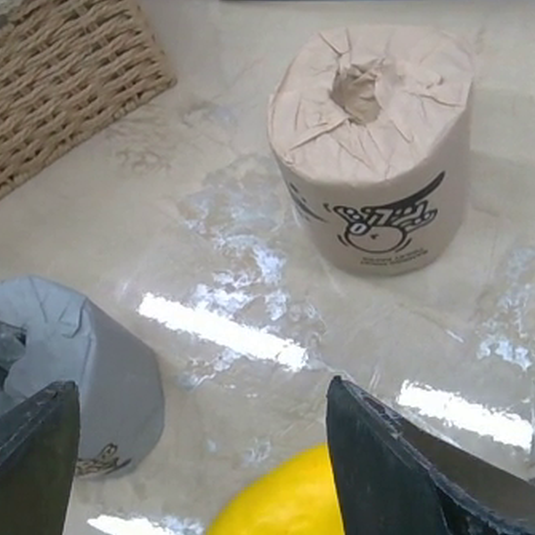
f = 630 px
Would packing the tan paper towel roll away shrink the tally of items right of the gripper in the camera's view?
Yes.
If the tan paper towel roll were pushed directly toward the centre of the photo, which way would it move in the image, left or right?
Left.
